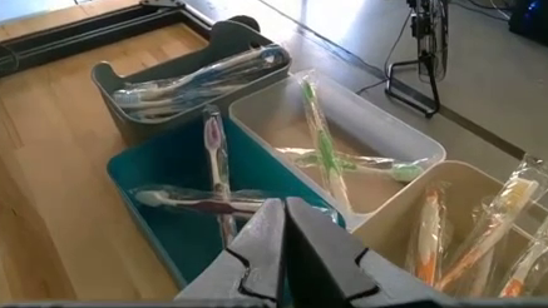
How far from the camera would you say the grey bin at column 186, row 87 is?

470mm

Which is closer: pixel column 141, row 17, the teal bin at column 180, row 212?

The teal bin at column 180, row 212

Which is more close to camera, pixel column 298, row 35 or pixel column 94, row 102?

Pixel column 94, row 102

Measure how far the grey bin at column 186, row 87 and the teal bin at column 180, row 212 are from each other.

158mm

